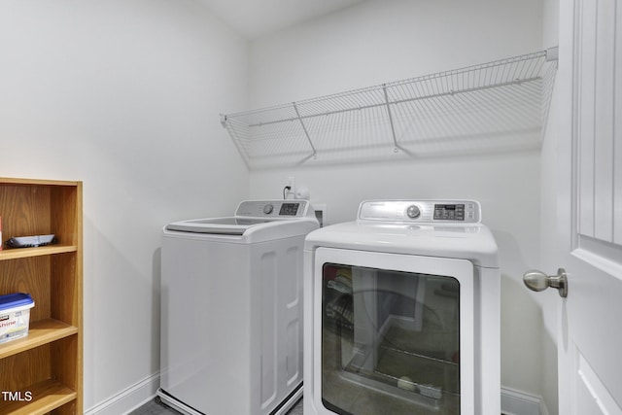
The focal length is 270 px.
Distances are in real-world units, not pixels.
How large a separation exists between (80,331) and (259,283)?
83 cm

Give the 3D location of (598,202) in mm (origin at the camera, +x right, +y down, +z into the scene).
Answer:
(528, -9, 497)

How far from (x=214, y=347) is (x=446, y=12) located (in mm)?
2473

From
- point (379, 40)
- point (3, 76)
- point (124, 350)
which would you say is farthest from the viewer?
point (379, 40)

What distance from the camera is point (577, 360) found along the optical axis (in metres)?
0.58

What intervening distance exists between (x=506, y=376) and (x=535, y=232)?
872 millimetres

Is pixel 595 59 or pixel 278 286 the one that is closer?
pixel 595 59

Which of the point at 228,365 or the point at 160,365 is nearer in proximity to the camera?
the point at 228,365

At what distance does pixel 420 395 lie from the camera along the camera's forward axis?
3.48 ft

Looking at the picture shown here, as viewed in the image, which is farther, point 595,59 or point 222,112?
point 222,112

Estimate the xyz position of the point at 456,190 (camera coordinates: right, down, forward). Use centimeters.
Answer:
(94, -11, 174)

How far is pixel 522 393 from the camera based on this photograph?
1563 millimetres

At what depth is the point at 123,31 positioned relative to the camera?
161 cm

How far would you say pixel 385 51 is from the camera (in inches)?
77.5

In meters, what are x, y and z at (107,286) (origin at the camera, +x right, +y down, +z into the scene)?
(-1.15, 0.45, 1.53)

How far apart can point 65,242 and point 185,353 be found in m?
0.84

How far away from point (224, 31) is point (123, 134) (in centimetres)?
133

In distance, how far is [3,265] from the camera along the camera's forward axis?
3.90ft

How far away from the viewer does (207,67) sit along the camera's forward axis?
2154 millimetres

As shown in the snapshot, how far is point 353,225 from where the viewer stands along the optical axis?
4.76ft

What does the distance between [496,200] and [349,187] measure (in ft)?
3.14

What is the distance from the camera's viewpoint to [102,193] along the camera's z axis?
1.51 m

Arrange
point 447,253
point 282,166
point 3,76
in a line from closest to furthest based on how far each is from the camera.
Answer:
1. point 447,253
2. point 3,76
3. point 282,166
